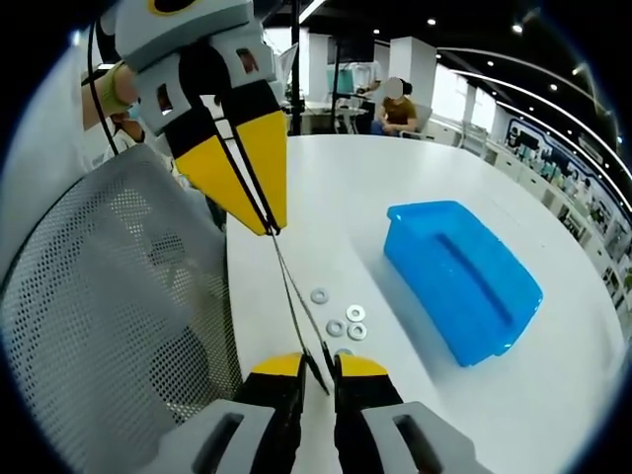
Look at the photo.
Q1. Need the closer of the white table near (x=326, y=197) and the surface at (x=364, y=238) to the camera.
A1. The surface at (x=364, y=238).

Q2. Is the blue container near (x=464, y=276) nearer the camera than the surface at (x=460, y=354), or is it the reverse?
A2. The surface at (x=460, y=354).

Q3. distance from camera to the surface at (x=289, y=216)?
A3. 10.7 inches.

Q4. the depth at the surface at (x=325, y=166)?
A4. 16.1 inches.

Q5. Report the depth value at the surface at (x=314, y=206).
A5. 11.4 inches.

Q6. How much distance separates the camera from the surface at (x=354, y=331)?
A6. 6.3 inches.

